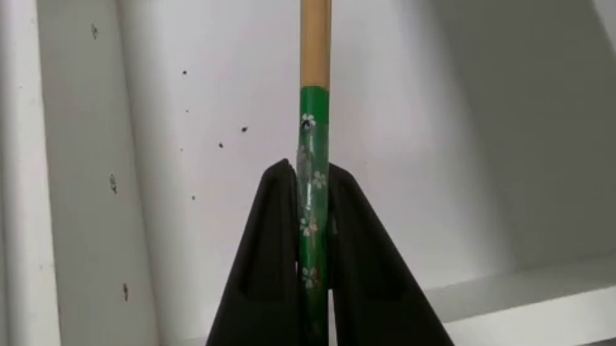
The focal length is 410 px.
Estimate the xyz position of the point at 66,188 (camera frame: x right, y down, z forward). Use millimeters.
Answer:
(-104, 7, 169)

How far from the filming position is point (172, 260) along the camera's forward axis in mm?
271

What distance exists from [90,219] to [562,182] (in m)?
0.302

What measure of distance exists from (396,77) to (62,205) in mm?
240

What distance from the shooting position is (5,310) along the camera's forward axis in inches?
5.38

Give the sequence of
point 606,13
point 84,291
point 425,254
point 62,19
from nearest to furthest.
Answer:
1. point 606,13
2. point 84,291
3. point 62,19
4. point 425,254

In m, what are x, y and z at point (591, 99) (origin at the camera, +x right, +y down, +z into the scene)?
(0.204, -0.053, 0.312)

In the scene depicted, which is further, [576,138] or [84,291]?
[576,138]

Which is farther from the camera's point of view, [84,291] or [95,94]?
[95,94]

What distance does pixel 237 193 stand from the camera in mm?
284

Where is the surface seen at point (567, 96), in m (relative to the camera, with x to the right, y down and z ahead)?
(0.187, -0.055, 0.313)

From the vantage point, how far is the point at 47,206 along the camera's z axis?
0.493 ft

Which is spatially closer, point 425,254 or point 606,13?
point 606,13

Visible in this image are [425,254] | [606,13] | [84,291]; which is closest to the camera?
[606,13]

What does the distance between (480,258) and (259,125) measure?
176mm

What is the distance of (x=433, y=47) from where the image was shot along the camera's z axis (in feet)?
1.050

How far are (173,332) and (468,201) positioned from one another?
21.8 cm

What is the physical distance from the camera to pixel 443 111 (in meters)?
0.308

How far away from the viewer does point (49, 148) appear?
0.529 ft

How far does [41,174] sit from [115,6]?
206 mm

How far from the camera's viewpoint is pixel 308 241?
3.93 inches

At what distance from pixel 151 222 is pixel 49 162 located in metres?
0.124

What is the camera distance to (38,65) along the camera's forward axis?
0.168 metres
